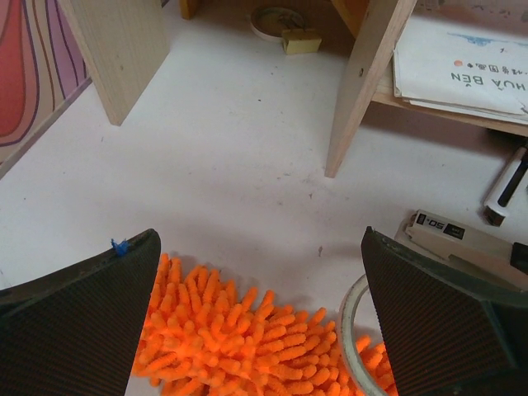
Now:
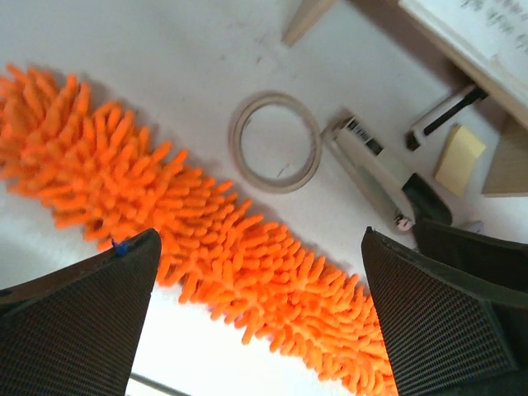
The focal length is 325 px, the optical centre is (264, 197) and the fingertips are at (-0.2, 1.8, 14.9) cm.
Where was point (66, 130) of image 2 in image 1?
[165, 300]
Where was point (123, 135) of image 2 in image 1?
[213, 291]
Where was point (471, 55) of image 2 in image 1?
[500, 117]
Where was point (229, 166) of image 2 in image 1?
[316, 296]
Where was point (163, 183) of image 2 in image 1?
[259, 326]
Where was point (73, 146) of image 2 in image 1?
[173, 313]
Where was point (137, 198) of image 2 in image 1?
[237, 350]
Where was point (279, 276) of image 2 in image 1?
out of view
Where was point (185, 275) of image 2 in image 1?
out of view
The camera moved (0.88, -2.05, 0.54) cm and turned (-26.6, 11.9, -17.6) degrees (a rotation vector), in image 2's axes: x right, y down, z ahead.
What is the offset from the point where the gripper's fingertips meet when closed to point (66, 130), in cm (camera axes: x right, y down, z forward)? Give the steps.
In image 1: (165, 300)
Lens distortion: small
Without the rotation = (165, 300) rotated by (26.6, -11.9, 17.6) degrees = (82, 101)
Shift in y = 101 - 130 = -29 px
Pixels from centre = 101 - 197 = -96 px
Depth = (focal length × move down - pixels from centre × move ahead) / shift = (325 × (-2.05) - (-96) × 0.54) / (-29) = (-666.25 - (-51.84)) / (-29) = -614.41 / (-29) = 21.2 cm
Right of the camera ≈ -13.1 cm
Down from the camera ≈ -4.4 cm
Offset = (right, down, depth) - fingertips = (-13.1, -4.4, 21.2) - (-0.2, 1.8, 14.9) = (-12.9, -6.2, 6.3) cm
Between the fingers? no
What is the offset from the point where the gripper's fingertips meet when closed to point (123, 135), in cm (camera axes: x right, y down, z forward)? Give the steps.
In image 1: (213, 291)
Lens distortion: small
Without the rotation = (213, 291) rotated by (26.6, -11.9, 17.6) degrees = (137, 108)
Shift in y = 108 - 135 = -27 px
Pixels from centre = 108 - 197 = -89 px
Depth = (focal length × move down - pixels from centre × move ahead) / shift = (325 × (-2.05) - (-89) × 0.54) / (-27) = (-666.25 - (-48.06)) / (-27) = -618.19 / (-27) = 22.9 cm
Right of the camera = (x - centre x) × depth / focal length = (123 - 264) × 22.9 / 325 = -9.9 cm
Down from the camera = (y - centre y) × depth / focal length = (135 - 197) × 22.9 / 325 = -4.4 cm
Offset = (right, down, depth) - fingertips = (-9.9, -4.4, 22.9) - (-0.2, 1.8, 14.9) = (-9.7, -6.2, 8.0) cm
Between the fingers? no
